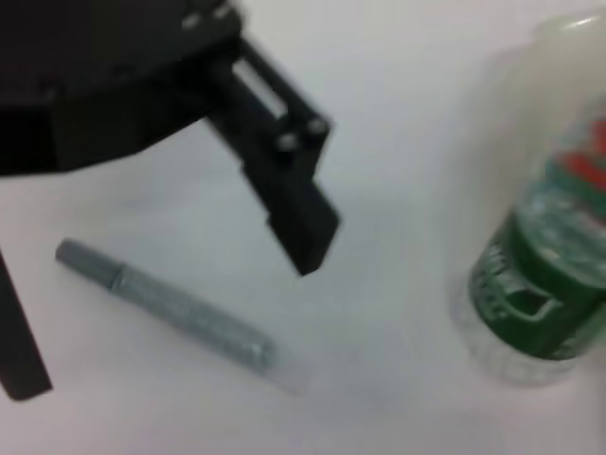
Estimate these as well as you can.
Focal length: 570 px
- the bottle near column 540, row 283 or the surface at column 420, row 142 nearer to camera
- the bottle near column 540, row 283
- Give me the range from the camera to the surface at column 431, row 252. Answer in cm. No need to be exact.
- 30 cm
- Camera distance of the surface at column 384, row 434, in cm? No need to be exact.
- 24 cm
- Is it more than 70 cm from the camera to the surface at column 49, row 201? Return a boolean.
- false
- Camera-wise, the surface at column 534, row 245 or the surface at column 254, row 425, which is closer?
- the surface at column 534, row 245
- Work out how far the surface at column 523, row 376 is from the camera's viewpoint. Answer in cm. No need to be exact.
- 25 cm
